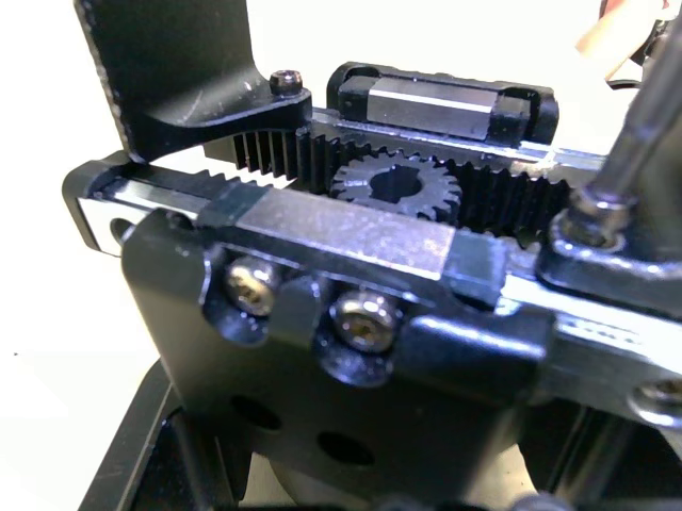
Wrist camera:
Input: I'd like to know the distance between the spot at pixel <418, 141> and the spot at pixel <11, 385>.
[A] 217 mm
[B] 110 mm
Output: [B]
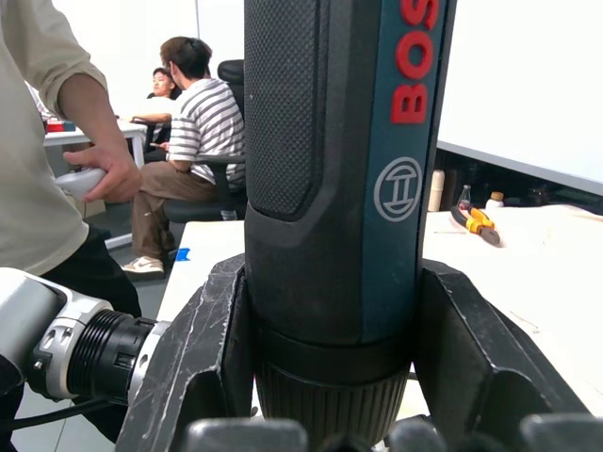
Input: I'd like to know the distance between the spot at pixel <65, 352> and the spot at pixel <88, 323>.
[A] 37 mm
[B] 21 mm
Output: [B]
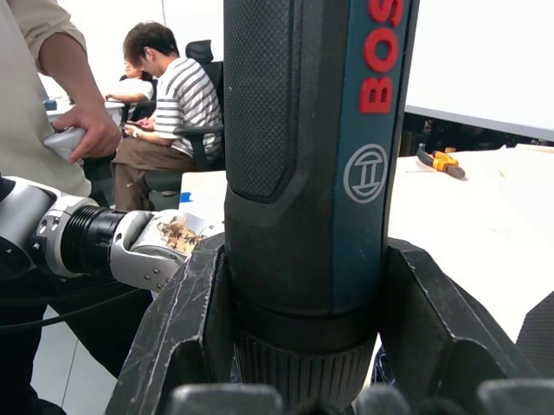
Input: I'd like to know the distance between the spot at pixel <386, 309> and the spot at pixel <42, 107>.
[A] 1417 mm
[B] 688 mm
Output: [B]
